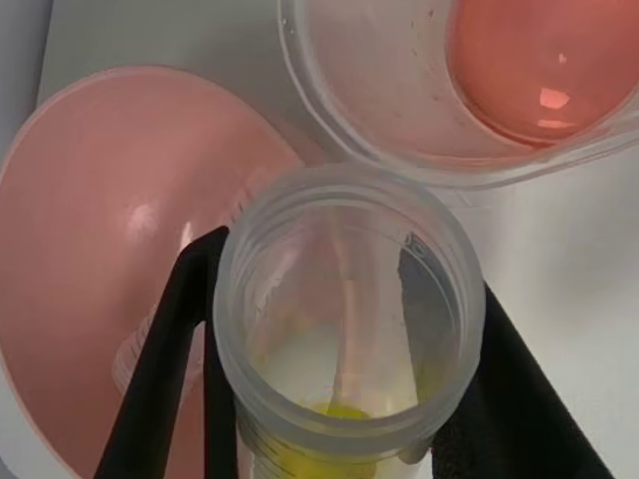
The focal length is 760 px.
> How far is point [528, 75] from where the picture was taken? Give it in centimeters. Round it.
approximately 25 centimeters
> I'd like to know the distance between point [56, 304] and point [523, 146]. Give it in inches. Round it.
approximately 7 inches
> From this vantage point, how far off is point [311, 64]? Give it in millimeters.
approximately 170 millimeters
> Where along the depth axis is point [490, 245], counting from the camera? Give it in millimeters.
approximately 266 millimeters
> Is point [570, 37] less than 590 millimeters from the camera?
yes
